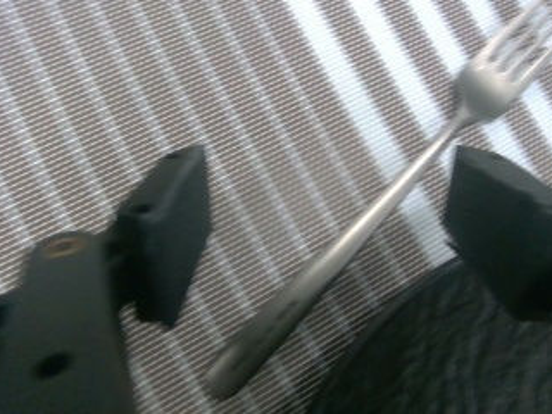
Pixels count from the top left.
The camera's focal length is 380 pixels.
the spot at pixel column 535, row 295 or the silver metal fork at pixel column 388, row 202 farther away: the silver metal fork at pixel column 388, row 202
sensor-to-spot at pixel column 7, row 173 distance: 12.5 centimeters
est. distance the striped placemat at pixel column 69, row 85 to the silver metal fork at pixel column 388, row 202: 11.6 centimeters
depth reading for the striped placemat at pixel column 69, row 85: 13.1 centimeters
the spot at pixel column 244, row 81 z-depth: 13.5 centimeters
